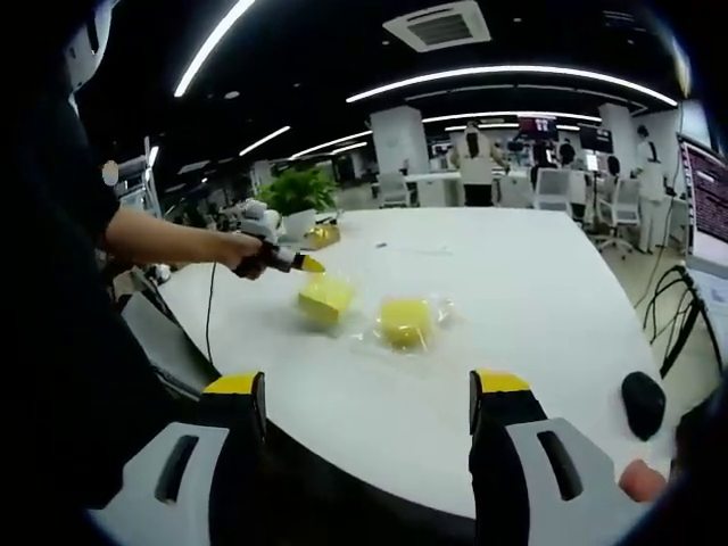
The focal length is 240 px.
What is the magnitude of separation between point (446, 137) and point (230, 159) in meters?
5.24

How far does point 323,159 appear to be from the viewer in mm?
5296

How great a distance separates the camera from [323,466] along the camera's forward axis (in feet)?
0.63

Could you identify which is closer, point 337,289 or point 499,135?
point 337,289

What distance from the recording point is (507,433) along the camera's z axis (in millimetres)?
55

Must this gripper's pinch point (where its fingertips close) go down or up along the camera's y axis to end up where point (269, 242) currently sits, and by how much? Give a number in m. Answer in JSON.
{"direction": "up", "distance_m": 0.106}

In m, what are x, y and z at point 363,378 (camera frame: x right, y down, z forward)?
(-0.004, 0.145, 0.299)

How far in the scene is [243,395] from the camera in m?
0.08

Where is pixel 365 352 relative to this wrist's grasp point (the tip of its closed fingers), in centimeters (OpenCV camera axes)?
(-1.2, 6.8, 21.8)

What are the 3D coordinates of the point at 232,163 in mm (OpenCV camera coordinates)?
(-3144, -2511, 4632)

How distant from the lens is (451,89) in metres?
3.84

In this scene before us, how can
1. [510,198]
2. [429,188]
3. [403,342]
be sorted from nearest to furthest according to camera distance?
[403,342]
[510,198]
[429,188]

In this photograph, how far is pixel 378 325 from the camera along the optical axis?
0.40 meters

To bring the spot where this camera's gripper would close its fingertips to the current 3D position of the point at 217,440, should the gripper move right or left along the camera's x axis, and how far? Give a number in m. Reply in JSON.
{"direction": "left", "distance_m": 0.058}

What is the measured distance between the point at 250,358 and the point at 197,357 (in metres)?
0.16

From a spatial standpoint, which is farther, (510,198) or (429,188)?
(429,188)

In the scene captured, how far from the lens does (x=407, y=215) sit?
1.12m

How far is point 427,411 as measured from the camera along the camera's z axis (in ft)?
0.76

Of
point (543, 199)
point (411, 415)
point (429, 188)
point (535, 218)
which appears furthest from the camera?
point (429, 188)

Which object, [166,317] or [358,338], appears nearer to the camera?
[358,338]

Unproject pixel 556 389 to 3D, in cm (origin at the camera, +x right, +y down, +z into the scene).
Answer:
(22.8, 14.3, 19.3)

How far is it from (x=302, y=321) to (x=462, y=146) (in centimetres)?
268.8

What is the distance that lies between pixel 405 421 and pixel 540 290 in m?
0.35

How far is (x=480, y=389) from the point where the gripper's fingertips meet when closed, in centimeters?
5.7

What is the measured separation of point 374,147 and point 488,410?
5923 mm

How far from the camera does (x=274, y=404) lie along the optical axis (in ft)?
0.88

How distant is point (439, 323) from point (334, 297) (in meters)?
0.18
